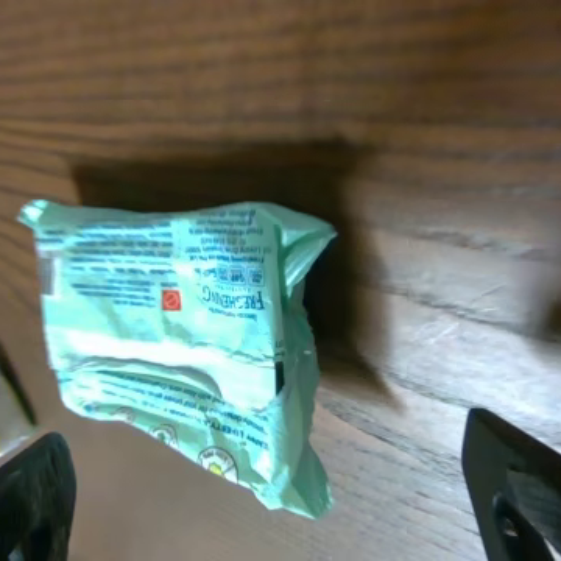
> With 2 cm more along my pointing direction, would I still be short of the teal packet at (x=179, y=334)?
yes
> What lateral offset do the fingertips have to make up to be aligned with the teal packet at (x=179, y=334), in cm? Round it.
2 cm left
